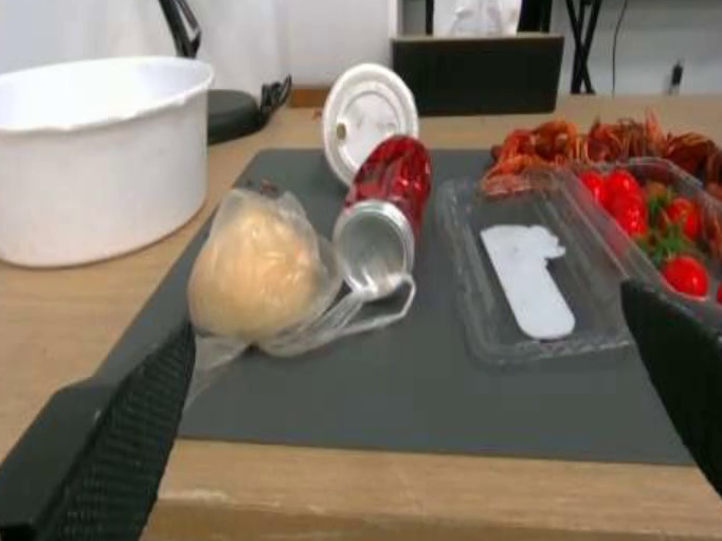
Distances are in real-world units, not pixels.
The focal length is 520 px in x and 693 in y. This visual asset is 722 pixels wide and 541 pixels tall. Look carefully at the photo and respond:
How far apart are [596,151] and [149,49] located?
2.221 ft

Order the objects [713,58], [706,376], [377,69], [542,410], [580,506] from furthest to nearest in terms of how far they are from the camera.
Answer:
[713,58] > [377,69] > [542,410] > [580,506] > [706,376]

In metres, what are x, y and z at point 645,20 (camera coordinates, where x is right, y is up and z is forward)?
(1.415, 0.934, 2.551)

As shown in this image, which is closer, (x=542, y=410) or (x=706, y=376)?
(x=706, y=376)

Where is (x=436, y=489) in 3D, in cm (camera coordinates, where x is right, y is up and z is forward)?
(3.4, -7.4, 23.0)

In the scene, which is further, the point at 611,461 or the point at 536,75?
the point at 536,75

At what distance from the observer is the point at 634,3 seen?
2.523 m

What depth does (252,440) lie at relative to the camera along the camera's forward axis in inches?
10.17

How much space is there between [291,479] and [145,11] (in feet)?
2.436

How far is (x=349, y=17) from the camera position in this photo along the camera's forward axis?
753 millimetres

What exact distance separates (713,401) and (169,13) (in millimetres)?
720

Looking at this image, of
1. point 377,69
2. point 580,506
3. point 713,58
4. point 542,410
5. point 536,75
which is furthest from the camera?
point 713,58

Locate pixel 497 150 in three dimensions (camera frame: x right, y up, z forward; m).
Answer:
(0.137, 0.091, 0.522)

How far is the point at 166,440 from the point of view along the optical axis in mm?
102

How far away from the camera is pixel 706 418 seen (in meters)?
0.090

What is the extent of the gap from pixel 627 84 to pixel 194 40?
8.603 ft

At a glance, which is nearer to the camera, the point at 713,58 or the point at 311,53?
the point at 311,53

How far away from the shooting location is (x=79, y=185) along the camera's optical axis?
1.246 ft

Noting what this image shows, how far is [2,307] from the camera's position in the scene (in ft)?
1.213

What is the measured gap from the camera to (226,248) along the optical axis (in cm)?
30.3

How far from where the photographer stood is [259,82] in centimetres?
82.9

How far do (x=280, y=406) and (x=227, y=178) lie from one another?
325mm

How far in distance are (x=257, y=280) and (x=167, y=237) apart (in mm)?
188
